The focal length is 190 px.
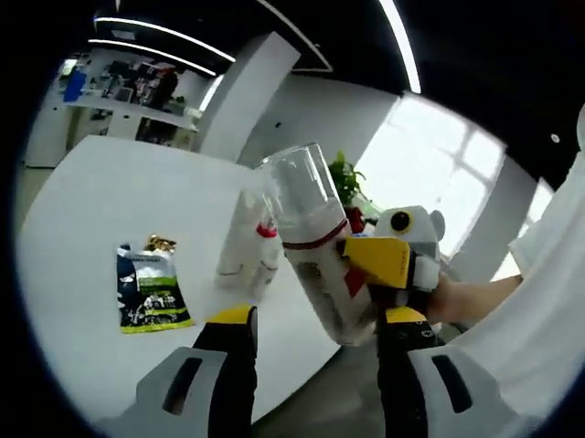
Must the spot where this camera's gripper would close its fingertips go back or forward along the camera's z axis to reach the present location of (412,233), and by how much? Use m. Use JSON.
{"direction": "forward", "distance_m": 0.056}

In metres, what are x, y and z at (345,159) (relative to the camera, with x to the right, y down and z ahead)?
(0.481, -0.910, 2.553)

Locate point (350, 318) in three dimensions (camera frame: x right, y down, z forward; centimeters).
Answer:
(2.1, 5.1, 9.4)

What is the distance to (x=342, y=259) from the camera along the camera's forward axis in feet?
0.271

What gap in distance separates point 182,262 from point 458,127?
9.624 feet

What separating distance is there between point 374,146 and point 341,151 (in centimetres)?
151.1

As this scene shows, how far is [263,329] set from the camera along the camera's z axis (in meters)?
0.283

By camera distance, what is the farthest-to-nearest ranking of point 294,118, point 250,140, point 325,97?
point 250,140 → point 294,118 → point 325,97

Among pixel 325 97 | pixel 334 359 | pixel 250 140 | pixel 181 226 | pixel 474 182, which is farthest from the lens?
pixel 250 140

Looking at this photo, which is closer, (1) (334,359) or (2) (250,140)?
(1) (334,359)

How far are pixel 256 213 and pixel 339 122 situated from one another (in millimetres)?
2781

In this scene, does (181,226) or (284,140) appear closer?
(181,226)

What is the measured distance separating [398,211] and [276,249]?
0.655 feet

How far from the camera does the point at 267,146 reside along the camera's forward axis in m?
3.121

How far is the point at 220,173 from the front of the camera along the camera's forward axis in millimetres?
853

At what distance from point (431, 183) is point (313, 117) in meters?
2.018

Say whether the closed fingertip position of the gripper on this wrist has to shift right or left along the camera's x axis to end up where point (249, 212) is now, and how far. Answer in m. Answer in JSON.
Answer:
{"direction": "left", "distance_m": 0.087}

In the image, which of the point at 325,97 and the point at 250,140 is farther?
the point at 250,140

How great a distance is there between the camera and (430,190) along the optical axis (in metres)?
2.011

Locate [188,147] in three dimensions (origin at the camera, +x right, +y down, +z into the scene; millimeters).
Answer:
(-1724, -1091, 2166)

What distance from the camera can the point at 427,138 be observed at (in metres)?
1.997

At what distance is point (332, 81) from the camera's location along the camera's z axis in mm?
2603

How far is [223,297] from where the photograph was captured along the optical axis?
295 millimetres

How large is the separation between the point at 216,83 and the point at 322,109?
3592mm

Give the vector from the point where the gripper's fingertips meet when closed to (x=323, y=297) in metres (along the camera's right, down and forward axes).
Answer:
(0.008, -0.016, -0.037)

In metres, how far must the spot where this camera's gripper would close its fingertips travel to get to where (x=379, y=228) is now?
0.126

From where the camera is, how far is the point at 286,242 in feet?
0.268
